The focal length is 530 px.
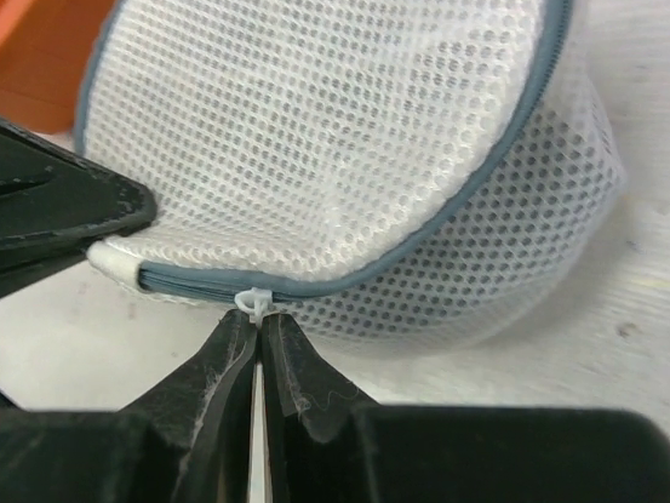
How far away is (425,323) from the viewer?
0.582ft

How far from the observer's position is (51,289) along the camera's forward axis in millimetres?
394

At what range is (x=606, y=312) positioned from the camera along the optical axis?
20.6 centimetres

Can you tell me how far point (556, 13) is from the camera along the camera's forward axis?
0.132 m

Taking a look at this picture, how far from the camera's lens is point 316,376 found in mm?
94

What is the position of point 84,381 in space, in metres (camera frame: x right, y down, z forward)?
(-0.178, 0.092, 0.353)

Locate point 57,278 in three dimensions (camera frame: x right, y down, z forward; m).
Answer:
(-0.220, 0.021, 0.392)

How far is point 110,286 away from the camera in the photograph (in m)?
0.356

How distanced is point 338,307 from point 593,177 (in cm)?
8.3

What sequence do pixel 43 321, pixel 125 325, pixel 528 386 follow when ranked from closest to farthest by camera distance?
pixel 528 386, pixel 125 325, pixel 43 321

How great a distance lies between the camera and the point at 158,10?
17.7 cm

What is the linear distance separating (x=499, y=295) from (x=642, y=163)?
0.281 ft

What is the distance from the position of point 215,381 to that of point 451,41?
10.9cm

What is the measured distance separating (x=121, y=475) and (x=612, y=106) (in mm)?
233

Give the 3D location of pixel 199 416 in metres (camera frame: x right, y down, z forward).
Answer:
(-0.019, 0.023, 0.072)

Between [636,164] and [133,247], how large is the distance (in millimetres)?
185

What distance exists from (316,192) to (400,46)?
4.7 centimetres

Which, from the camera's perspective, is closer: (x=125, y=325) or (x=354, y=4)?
(x=354, y=4)

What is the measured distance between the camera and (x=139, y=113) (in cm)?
18.0

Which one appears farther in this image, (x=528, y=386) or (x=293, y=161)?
(x=528, y=386)

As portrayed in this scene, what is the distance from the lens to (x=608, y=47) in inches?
8.82

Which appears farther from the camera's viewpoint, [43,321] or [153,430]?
[43,321]

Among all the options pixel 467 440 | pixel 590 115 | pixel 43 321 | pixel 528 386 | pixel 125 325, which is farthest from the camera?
pixel 43 321
